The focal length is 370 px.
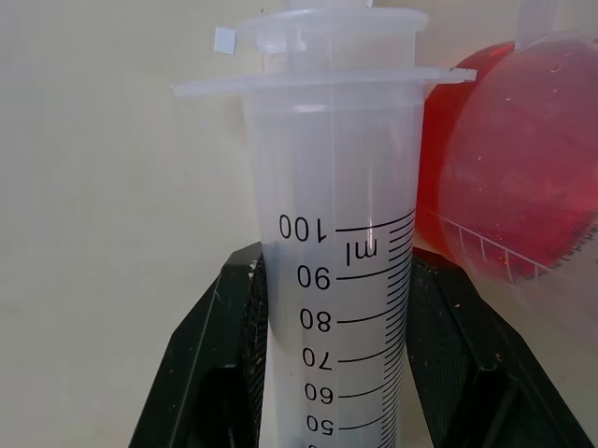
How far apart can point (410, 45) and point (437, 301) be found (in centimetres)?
5.1

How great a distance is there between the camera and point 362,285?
78 mm

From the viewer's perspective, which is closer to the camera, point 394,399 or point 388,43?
point 388,43

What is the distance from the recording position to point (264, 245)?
0.09 meters

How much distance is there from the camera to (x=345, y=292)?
78 mm

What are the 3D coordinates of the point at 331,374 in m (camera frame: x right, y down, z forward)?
(0.008, 0.036, 0.087)

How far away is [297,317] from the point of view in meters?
0.08

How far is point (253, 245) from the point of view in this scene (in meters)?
0.09

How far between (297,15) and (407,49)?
23mm

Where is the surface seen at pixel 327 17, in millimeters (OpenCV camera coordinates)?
(6, -38, 68)

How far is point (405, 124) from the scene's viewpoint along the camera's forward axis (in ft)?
0.24

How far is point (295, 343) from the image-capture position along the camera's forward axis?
0.09 metres

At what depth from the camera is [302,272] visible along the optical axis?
0.256 feet

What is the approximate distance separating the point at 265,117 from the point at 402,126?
28mm

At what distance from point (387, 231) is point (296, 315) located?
2.7cm

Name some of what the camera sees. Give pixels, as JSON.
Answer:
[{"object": "clear barrel", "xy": [336, 281]}]
